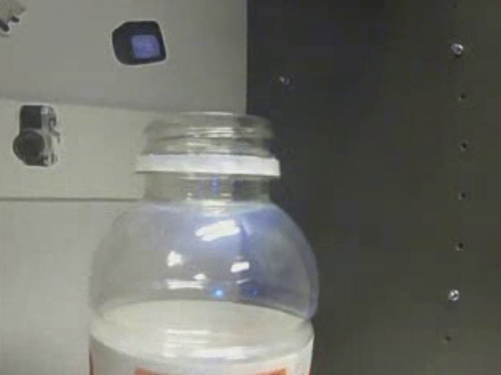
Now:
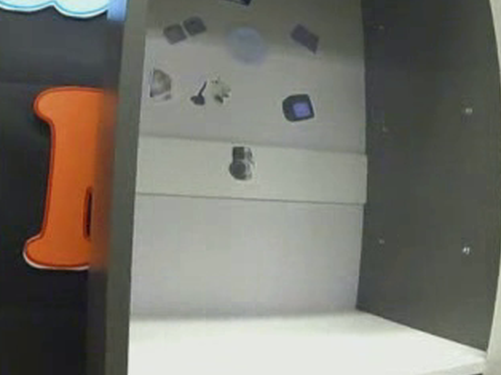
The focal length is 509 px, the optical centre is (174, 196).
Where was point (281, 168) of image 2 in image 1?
[106, 143]
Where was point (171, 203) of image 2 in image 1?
out of view
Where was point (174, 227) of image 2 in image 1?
out of view
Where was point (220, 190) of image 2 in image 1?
out of view
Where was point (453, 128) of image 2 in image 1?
[430, 77]
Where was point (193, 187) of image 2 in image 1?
out of view
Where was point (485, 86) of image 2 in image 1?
[500, 5]
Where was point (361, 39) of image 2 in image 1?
out of view
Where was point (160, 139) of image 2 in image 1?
out of view
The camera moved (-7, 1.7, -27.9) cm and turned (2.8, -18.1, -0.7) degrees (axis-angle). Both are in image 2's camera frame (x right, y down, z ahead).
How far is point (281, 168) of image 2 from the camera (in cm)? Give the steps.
Same point in image 1: (106, 143)
Lens distortion: too large to triangulate
Depth ≈ 64.3 cm
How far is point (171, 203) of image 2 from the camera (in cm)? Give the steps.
Same point in image 1: out of view, so can't triangulate
Depth ≈ 61.8 cm
